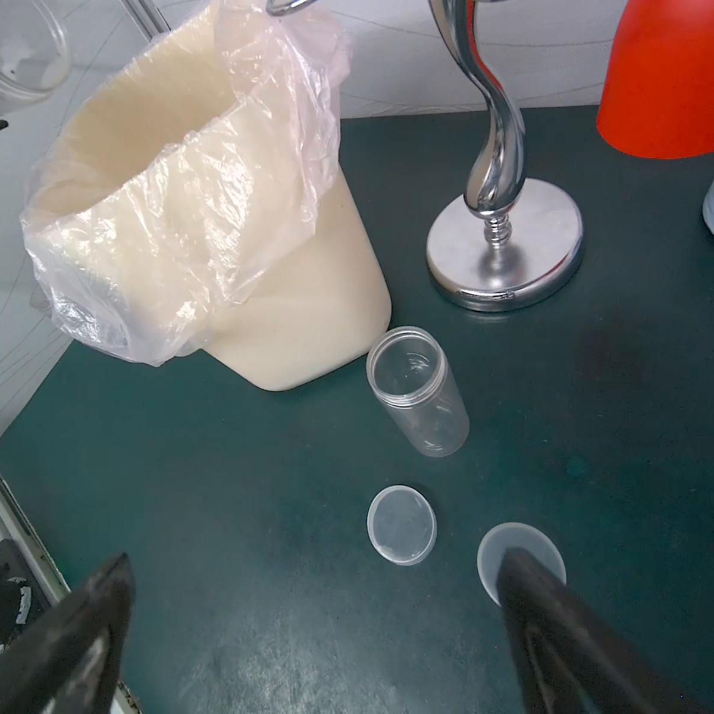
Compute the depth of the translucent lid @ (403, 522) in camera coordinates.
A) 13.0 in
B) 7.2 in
A) 13.0 in
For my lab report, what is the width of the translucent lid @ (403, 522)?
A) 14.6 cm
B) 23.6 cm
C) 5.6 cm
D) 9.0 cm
C) 5.6 cm
